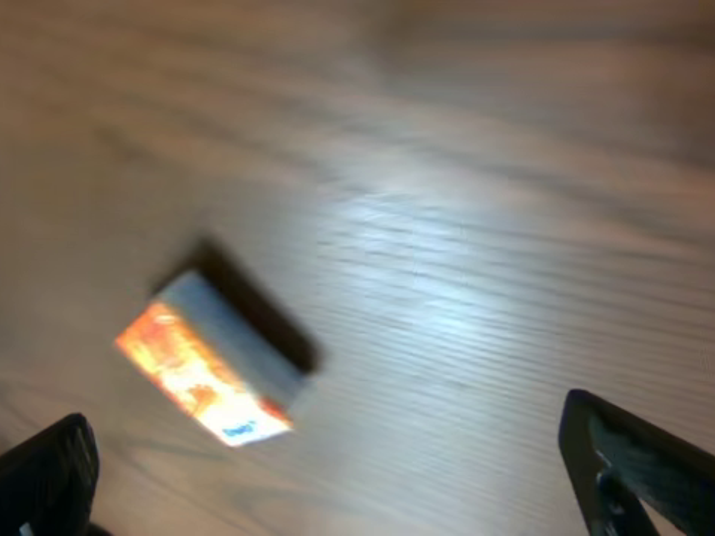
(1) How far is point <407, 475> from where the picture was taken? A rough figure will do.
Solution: The picture puts point <407, 475> at a depth of 9 inches.
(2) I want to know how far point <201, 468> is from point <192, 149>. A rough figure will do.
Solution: distance from point <201, 468> to point <192, 149> is roughly 8 inches
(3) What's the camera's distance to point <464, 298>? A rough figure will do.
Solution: The distance between the lens and point <464, 298> is 7 inches.
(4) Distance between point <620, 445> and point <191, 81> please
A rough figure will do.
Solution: Point <620, 445> and point <191, 81> are 6 inches apart.
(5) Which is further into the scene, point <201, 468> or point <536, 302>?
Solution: Seen from the camera, of point <201, 468> and point <536, 302> the further one is point <201, 468>.
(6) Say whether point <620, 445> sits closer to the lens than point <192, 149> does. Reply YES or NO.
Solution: YES
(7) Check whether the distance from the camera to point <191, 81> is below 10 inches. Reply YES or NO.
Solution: YES
